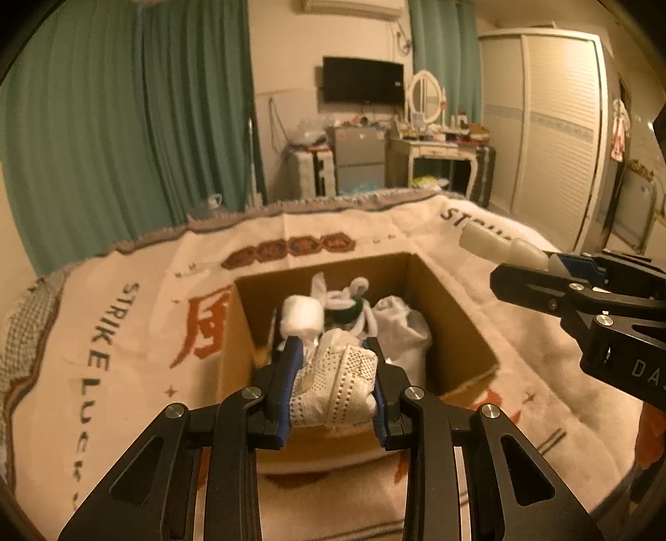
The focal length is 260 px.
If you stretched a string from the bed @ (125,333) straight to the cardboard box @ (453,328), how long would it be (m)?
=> 0.474 m
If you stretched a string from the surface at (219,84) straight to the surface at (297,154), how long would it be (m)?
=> 0.969 m
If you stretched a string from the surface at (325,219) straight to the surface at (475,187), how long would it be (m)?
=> 2.171 m
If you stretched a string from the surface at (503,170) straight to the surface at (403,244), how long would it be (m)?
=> 2.377 m
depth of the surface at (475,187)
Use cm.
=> 206.1 cm
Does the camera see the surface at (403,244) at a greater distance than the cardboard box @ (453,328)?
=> Yep
